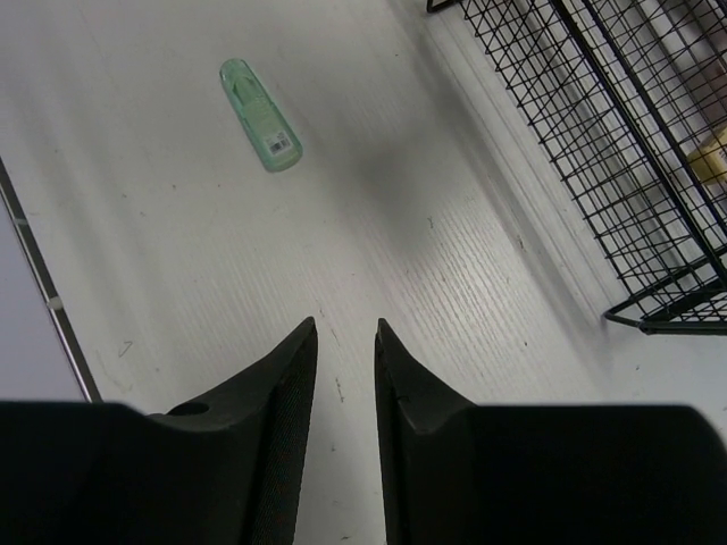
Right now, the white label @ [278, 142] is 18.6 centimetres from the gripper tips.
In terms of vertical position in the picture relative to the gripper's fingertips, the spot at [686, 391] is further down.
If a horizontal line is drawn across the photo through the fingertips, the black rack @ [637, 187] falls above it.
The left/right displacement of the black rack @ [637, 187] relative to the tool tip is 19.0 centimetres to the right.
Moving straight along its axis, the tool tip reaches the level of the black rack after 15.6 centimetres.
